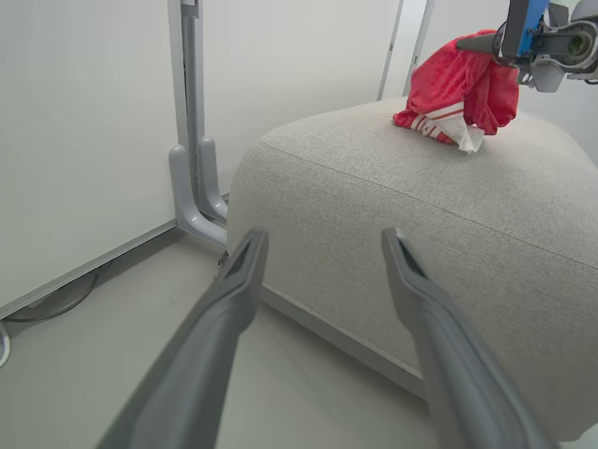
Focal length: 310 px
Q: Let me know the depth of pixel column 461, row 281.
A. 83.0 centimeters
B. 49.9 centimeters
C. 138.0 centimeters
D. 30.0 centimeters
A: D. 30.0 centimeters
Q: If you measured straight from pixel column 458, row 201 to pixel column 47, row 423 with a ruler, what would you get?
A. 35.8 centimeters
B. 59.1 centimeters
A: B. 59.1 centimeters
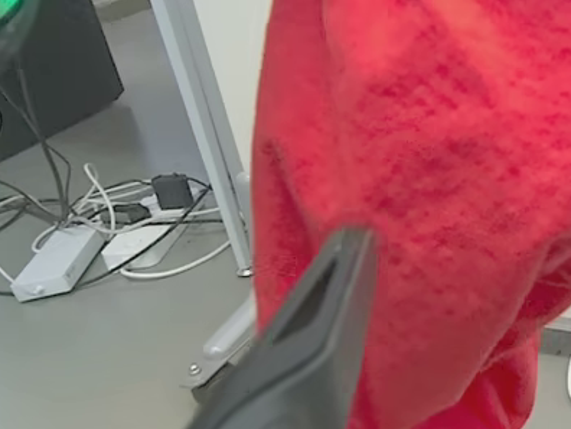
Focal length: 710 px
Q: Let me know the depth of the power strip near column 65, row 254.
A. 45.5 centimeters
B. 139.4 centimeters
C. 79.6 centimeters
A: B. 139.4 centimeters
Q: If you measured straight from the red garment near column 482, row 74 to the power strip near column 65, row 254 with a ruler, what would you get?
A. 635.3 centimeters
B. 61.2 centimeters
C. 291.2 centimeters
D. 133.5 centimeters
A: D. 133.5 centimeters
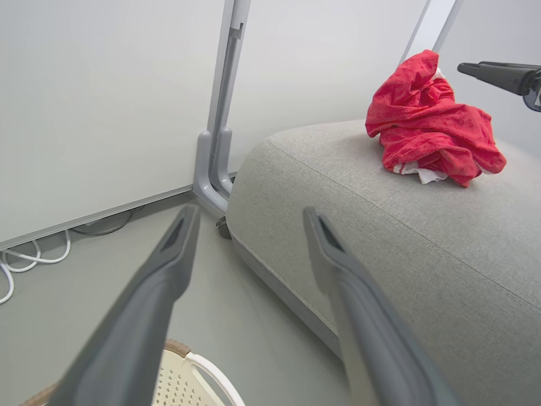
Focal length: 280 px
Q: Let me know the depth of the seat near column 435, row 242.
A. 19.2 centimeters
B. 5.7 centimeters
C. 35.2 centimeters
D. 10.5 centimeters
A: C. 35.2 centimeters
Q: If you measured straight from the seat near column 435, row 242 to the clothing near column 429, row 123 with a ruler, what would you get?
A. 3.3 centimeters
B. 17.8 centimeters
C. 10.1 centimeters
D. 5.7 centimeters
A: B. 17.8 centimeters
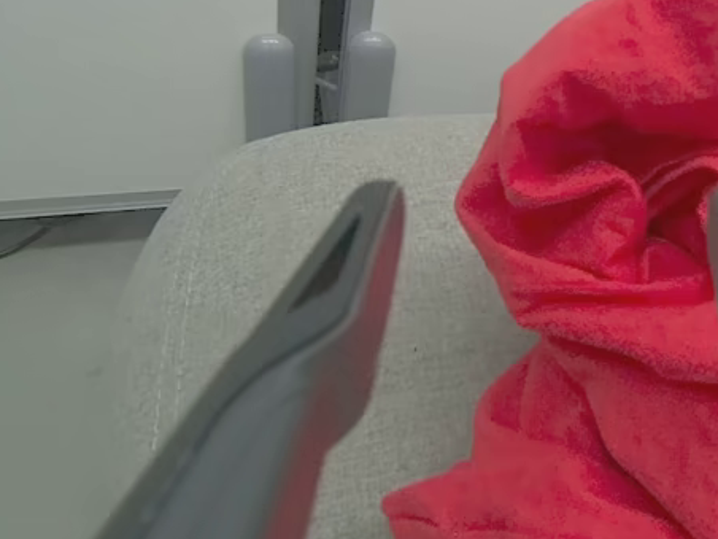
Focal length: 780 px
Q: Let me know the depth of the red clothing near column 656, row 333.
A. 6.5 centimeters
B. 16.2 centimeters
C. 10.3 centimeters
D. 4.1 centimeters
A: B. 16.2 centimeters
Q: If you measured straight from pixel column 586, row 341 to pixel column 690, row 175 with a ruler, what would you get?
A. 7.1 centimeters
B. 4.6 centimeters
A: B. 4.6 centimeters
